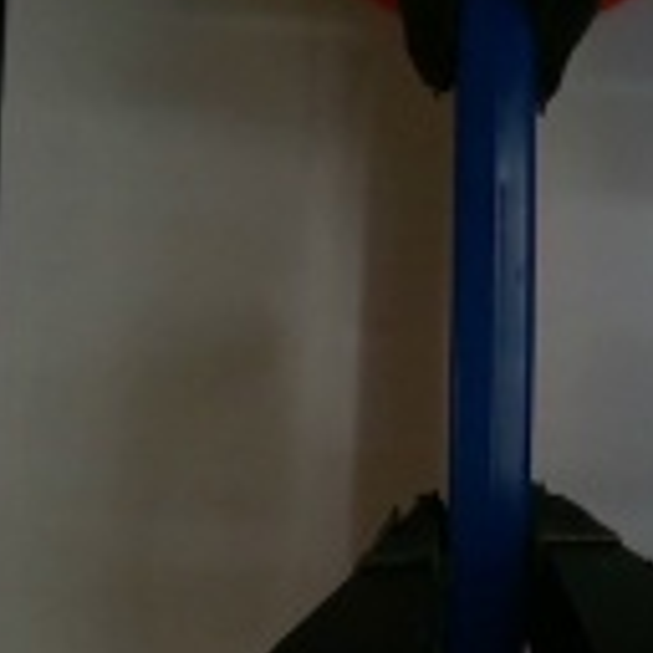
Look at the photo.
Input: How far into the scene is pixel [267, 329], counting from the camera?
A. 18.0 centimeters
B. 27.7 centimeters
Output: A. 18.0 centimeters
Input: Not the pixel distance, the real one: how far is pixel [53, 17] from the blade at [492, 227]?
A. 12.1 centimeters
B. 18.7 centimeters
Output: A. 12.1 centimeters
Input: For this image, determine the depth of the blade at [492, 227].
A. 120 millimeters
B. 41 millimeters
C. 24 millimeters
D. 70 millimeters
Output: A. 120 millimeters
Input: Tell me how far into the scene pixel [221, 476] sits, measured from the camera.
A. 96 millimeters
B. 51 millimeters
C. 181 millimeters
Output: C. 181 millimeters
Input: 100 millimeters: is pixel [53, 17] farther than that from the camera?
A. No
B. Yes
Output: B. Yes
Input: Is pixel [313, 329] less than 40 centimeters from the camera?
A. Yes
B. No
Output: A. Yes
